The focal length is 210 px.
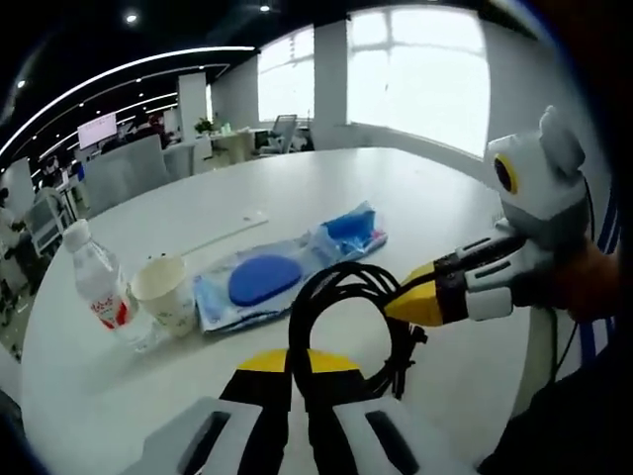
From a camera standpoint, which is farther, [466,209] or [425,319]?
[466,209]

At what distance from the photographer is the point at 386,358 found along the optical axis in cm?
20.2

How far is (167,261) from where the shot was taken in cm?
22.3

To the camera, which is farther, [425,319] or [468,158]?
[468,158]

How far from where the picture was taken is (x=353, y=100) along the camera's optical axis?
7.375ft

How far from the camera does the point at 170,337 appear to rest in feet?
0.73

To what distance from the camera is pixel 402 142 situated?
200.2cm

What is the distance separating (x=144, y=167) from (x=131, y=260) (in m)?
0.68

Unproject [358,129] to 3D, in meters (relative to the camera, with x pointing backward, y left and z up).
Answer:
(-2.361, -0.645, 1.577)

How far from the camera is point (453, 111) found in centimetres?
135.9

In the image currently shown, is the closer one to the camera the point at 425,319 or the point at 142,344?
the point at 425,319

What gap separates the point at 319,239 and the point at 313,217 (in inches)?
4.11

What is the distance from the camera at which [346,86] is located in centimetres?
212.6

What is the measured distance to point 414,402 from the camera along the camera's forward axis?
0.15 meters

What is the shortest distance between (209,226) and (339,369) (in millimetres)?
438

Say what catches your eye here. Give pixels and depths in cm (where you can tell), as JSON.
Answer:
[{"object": "thin white strip", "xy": [226, 236], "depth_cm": 39.7}, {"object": "paper cup", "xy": [166, 293], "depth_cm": 18.1}, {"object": "coiled black cable", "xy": [341, 297]}, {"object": "smaller blue packet", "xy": [351, 230], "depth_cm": 38.0}, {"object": "water bottle", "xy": [101, 287]}, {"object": "white table", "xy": [415, 198], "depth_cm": 51.9}]

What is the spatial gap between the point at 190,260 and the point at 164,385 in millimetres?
231

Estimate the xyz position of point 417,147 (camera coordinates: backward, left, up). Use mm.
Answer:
(-1879, -1193, 1119)
